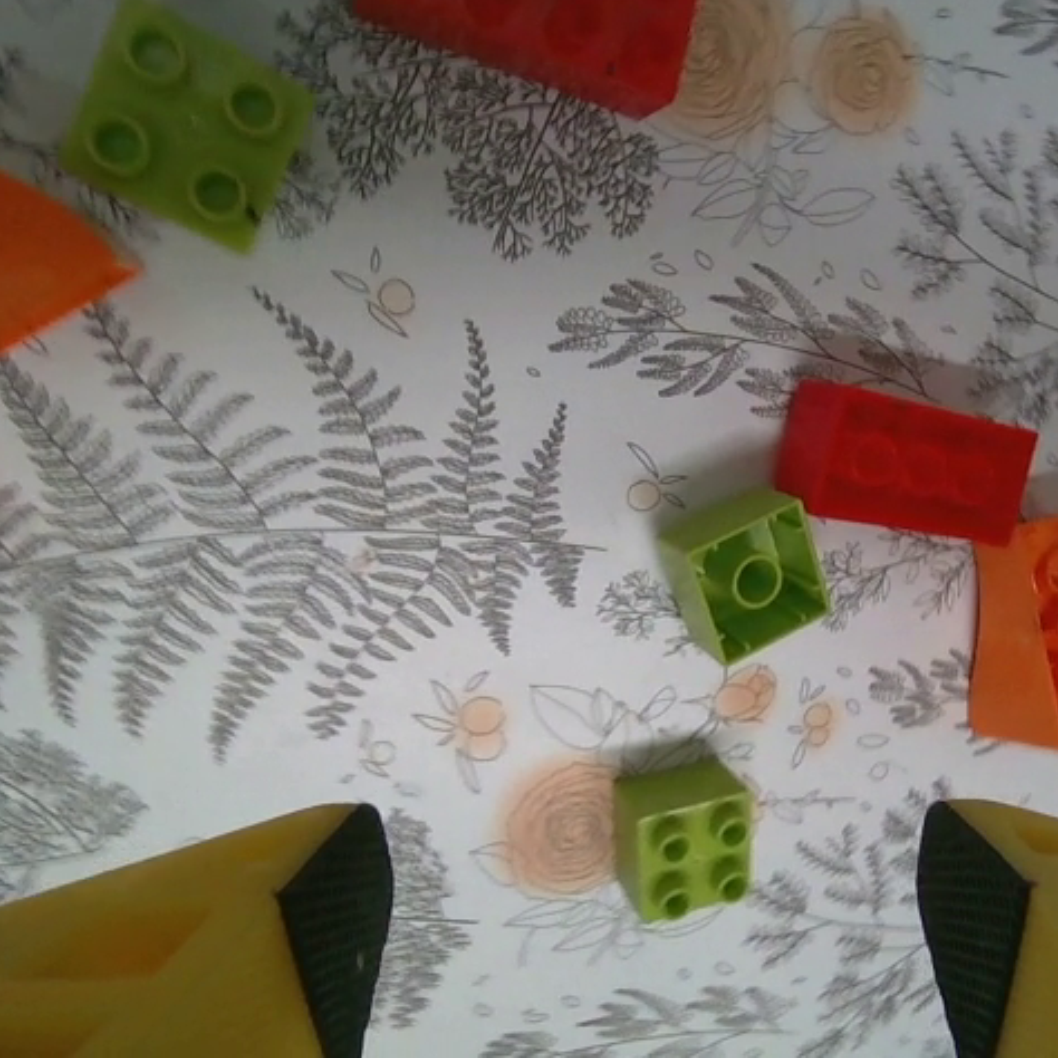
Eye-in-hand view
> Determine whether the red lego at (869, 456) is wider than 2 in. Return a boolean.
false
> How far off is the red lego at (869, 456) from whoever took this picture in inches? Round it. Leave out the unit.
8
